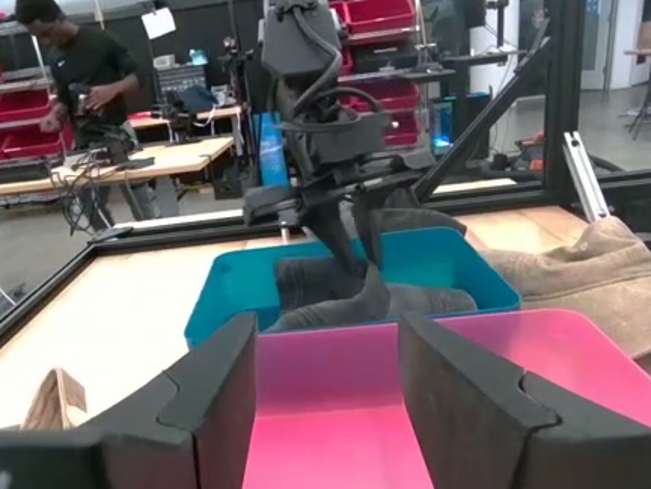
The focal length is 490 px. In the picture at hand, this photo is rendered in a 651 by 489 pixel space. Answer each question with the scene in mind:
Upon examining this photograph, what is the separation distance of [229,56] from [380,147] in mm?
4760

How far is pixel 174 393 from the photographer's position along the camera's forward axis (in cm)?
6.7

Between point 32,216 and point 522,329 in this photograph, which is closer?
point 522,329

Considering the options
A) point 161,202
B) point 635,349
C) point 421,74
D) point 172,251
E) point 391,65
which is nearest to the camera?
point 635,349

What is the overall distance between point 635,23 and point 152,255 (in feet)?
16.947

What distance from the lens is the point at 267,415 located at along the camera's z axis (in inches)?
14.94

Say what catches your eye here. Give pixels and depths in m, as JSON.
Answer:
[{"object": "grey hat", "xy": [403, 301], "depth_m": 0.432}]

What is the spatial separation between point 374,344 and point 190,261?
0.436 meters

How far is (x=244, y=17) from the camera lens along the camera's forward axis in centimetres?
471.0

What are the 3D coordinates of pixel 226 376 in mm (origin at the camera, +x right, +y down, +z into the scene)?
(-15, 20, 74)

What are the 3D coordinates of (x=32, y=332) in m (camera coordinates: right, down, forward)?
(-0.349, 0.105, 0.549)

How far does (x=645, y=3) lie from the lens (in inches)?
174.47

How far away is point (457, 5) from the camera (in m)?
3.729

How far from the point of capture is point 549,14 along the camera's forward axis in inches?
26.84

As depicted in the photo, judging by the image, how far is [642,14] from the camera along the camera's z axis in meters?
4.463

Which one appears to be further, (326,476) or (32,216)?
(32,216)

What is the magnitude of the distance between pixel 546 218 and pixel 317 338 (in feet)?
1.674

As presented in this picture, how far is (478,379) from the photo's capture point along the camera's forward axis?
7.4 centimetres
